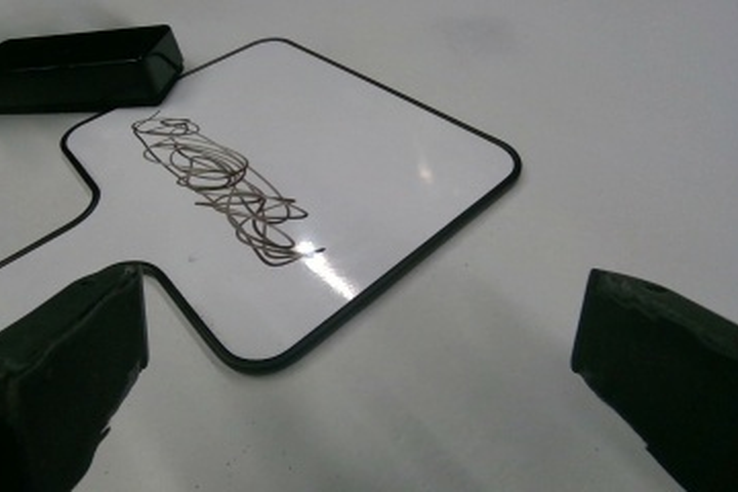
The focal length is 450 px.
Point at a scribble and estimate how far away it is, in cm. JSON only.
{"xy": [222, 189], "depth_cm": 21.2}
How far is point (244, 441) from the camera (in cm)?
14.2
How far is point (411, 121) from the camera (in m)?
0.232
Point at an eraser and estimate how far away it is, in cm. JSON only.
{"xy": [72, 66], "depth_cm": 25.5}
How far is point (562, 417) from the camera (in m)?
0.136
